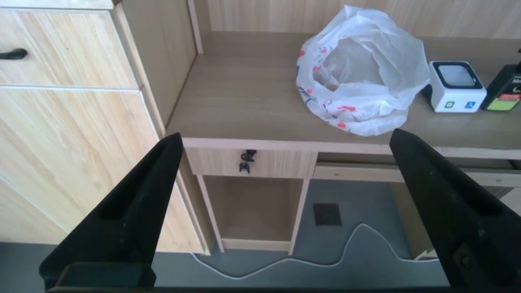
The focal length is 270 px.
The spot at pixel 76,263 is 0.331 meters above the tabletop.
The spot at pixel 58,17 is 0.224 meters above the tabletop.
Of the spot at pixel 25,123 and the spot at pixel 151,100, the spot at pixel 25,123 is lower.
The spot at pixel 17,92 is 0.093 meters above the tabletop.
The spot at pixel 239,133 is 0.000 meters above the tabletop.
